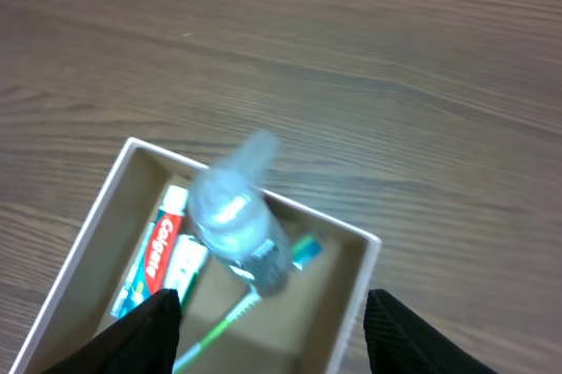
Question: Which direction, right or left from the camera's perspective, does the bottle seen at column 243, row 235 travel if someone pushes it directly away from the toothpaste tube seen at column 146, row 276?
Answer: Right

Question: Would a sideways shift to the camera's left take the gripper away from or toward the toothpaste tube?
Answer: Toward

